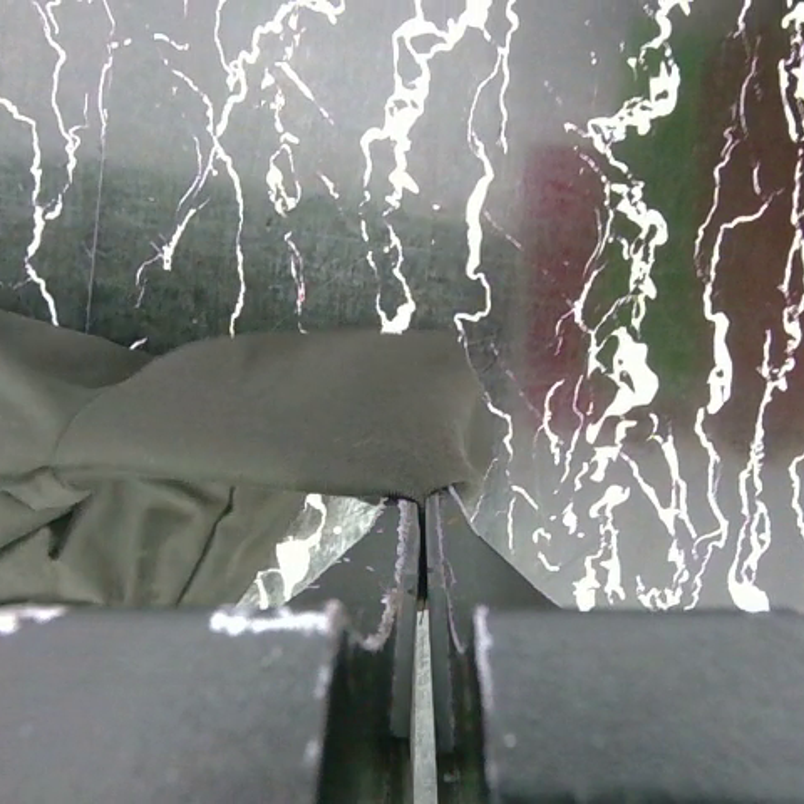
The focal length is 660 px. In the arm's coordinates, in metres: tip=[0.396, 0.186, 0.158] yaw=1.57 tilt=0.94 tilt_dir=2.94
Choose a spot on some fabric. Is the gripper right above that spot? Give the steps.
Fabric: at (79, 469)
Spot straight below the gripper: (339, 467)
Error right in the image ≈ -0.095 m
Error up in the image ≈ 0.003 m
Image right, in the arm's axes = (cos(yaw), sin(yaw)) = (cos(1.57), sin(1.57)) = (0.001, 1.000)
Image up, in the arm's axes = (-sin(yaw), cos(yaw)) = (-1.000, 0.001)
Move = error right × image right + error up × image up = -0.095 × (0.001, 1.000) + 0.003 × (-1.000, 0.001) = (-0.003, -0.095) m
Goal = tip + move = (0.396, 0.186) + (-0.003, -0.095) = (0.393, 0.091) m
Distance to move = √((-0.003)² + (-0.095)²) = 0.095 m
Lined up (within 0.02 m)? 0.095 ≥ 0.02, so no
